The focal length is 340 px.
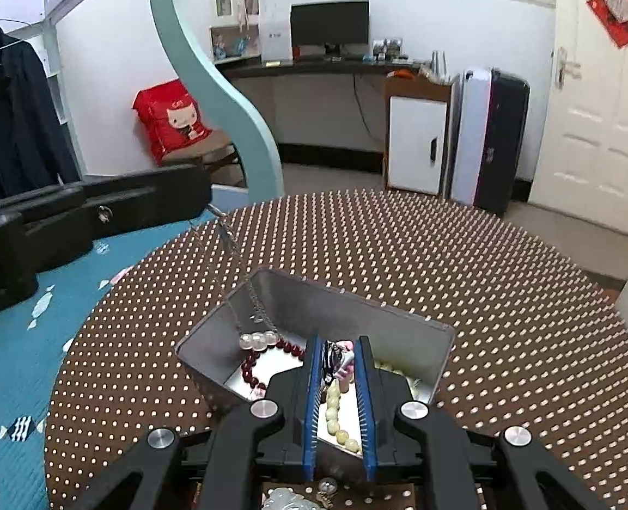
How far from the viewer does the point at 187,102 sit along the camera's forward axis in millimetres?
1704

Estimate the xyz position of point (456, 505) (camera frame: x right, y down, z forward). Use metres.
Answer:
(0.026, 0.047, 0.046)

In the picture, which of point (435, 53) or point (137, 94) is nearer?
point (137, 94)

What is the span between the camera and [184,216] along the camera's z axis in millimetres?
109

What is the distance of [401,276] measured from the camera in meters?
0.329

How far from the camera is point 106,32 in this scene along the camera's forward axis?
1183 mm

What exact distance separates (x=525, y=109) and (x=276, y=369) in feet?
5.406

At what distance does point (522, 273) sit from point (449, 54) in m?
1.874

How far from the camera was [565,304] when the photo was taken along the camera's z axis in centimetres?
26.7

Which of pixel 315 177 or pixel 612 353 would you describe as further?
pixel 315 177

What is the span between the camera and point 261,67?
5.810ft

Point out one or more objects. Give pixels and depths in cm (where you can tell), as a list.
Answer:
- polka-dot table (526,321): 26.1 cm
- small pink-and-black charm (339,360)
- cream bead bracelet (333,414)
- metal tin (390,321): 20.6 cm
- thin silver chain necklace (259,341)
- small clear bead (327,486)

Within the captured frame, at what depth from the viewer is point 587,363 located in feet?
0.684

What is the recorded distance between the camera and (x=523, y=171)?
180.6 cm

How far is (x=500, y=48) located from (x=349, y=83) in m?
1.015

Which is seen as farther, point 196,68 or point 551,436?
point 196,68

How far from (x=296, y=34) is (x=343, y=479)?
2.319 m

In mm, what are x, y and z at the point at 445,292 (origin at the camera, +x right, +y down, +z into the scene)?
(126, 36, 303)
